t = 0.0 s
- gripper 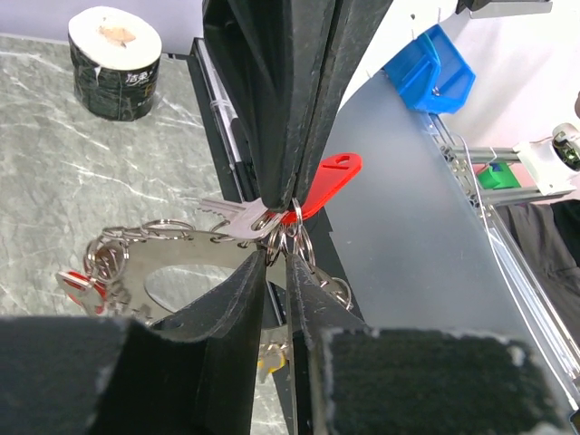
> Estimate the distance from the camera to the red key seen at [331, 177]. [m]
0.143 meters
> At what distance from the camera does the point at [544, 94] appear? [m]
1.280 meters
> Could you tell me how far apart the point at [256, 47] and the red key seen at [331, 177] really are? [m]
0.055 meters
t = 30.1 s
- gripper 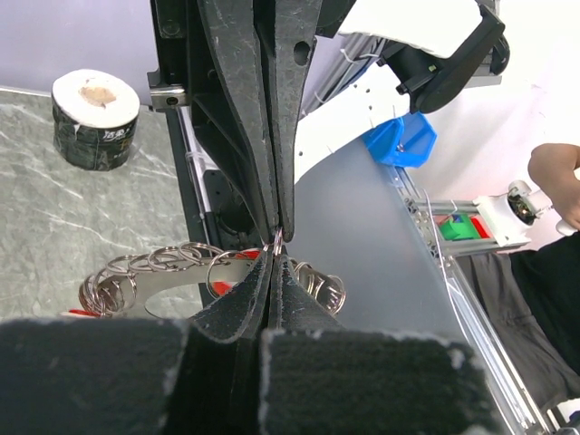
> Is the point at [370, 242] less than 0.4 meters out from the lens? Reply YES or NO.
NO
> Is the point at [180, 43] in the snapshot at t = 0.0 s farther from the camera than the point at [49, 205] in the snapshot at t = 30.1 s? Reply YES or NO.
YES
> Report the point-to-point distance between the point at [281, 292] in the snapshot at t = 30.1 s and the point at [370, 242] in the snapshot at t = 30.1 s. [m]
0.642 meters
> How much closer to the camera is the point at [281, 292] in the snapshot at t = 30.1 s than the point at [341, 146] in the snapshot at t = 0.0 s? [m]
0.560 meters
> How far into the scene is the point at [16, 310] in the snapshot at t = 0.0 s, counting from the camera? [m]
0.343 meters
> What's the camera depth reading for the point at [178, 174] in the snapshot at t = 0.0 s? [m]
0.491 meters
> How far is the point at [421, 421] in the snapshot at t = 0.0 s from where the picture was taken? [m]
0.028 meters
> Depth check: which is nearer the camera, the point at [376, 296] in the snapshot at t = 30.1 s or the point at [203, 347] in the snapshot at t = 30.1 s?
the point at [203, 347] in the snapshot at t = 30.1 s
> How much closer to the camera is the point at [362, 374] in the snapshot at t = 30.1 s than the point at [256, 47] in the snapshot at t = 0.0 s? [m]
0.083 meters
